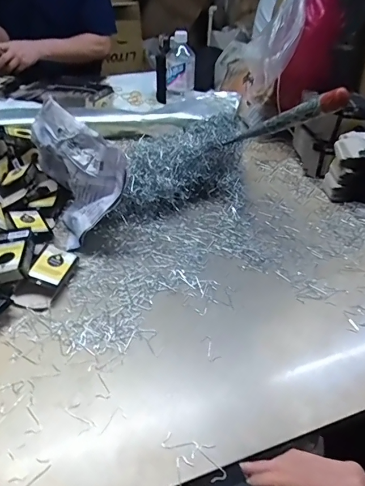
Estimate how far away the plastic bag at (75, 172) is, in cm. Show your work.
Opposite edges: (49, 98), (91, 229)
True size ~ 22.6 cm
Apparent size = sqrt((91 - 49)**2 + (229 - 98)**2) = 138 px
Focal length ~ 390 px
Distance = focal length * true size / apparent size = 390 * 22.6 / 138 = 63.9 cm
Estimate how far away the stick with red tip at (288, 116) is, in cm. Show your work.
Opposite edges: (222, 143), (350, 96)
True size ~ 21.2 cm
Apparent size = sqrt((350 - 222)**2 + (143 - 96)**2) = 136 px
Distance = focal length * true size / apparent size = 390 * 21.2 / 136 = 60.8 cm
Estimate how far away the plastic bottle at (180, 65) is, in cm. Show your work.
Opposite edges: (180, 30), (180, 93)
True size ~ 16.2 cm
Apparent size = 93 - 30 = 63 px
Distance = focal length * true size / apparent size = 390 * 16.2 / 63 = 100.3 cm
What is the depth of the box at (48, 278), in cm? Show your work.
Opposite edges: (64, 251), (24, 308)
True size ~ 10.0 cm
Apparent size = sqrt((64 - 24)**2 + (308 - 251)**2) = 70 px
Distance = focal length * true size / apparent size = 390 * 10.0 / 70 = 55.7 cm
